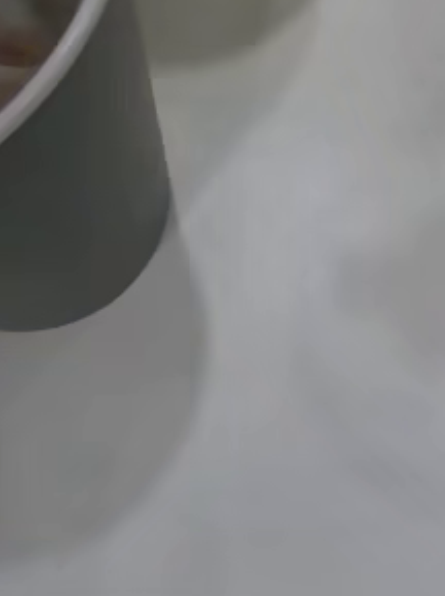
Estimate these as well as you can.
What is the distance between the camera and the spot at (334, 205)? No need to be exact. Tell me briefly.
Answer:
Roughly 45 centimetres.
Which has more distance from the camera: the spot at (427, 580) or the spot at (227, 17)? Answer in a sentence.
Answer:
The more distant is the spot at (227, 17).
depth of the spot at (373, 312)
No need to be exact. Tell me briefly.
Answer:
About 43 centimetres from the camera.
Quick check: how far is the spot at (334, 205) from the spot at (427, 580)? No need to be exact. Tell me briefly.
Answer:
Roughly 20 centimetres in a straight line.
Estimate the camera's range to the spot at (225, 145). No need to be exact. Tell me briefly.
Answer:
About 47 centimetres.
